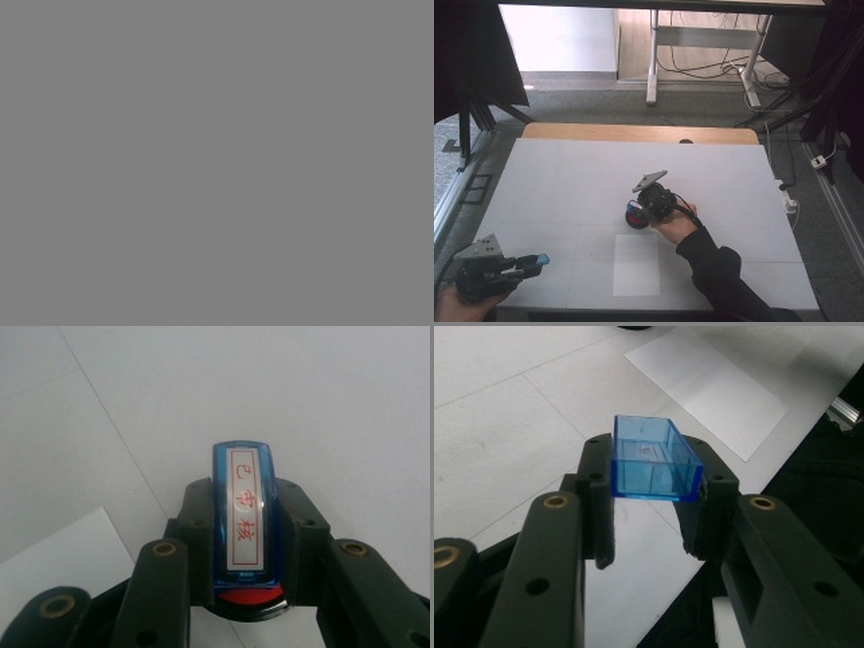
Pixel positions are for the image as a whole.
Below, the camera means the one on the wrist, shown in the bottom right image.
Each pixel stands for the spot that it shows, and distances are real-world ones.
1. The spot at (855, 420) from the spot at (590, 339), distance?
1.601 metres
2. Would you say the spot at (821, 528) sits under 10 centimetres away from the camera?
no
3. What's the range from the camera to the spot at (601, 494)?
0.085 metres
